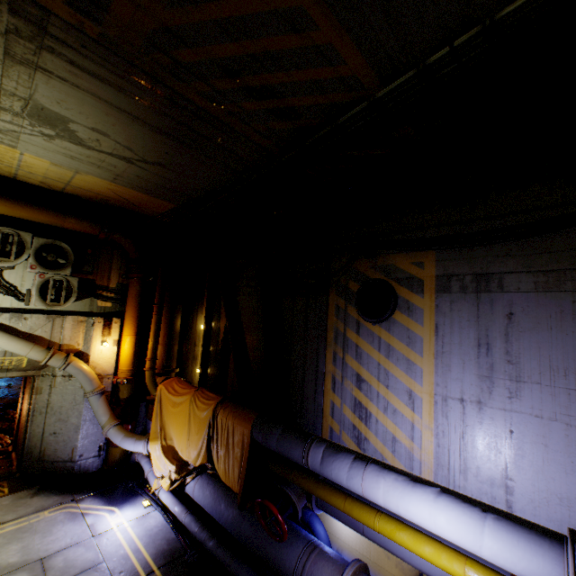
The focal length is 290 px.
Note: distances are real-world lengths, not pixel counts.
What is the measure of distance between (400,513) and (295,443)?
5.71ft

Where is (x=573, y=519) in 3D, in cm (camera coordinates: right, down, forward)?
(333, 270, 335)

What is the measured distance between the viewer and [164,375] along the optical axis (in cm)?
853

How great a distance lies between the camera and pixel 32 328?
273 inches

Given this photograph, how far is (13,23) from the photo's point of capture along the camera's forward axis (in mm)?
2980

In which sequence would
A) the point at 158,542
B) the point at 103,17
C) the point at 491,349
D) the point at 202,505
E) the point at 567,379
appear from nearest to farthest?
the point at 103,17 → the point at 567,379 → the point at 491,349 → the point at 158,542 → the point at 202,505

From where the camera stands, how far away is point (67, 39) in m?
3.11

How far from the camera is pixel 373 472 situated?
3848 millimetres

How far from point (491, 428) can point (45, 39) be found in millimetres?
7201

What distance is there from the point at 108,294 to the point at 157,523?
5.84 metres

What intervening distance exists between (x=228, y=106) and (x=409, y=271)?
381 centimetres

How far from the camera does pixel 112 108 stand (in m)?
4.14

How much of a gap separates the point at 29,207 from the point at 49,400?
15.8ft

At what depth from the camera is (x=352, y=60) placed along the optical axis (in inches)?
124

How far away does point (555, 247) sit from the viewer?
3756mm

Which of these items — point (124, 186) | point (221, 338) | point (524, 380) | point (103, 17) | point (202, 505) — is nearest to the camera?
point (103, 17)

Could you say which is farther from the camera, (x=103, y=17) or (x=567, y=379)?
(x=567, y=379)

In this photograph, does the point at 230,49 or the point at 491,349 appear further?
the point at 491,349

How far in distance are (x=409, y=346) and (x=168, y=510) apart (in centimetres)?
609

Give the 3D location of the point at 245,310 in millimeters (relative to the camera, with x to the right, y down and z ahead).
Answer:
(-1178, 632, 7934)

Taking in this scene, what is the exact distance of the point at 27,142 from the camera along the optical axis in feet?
17.0

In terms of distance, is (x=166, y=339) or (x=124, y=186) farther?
(x=166, y=339)

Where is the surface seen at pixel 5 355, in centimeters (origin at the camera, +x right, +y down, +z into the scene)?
(-652, 155, 666)
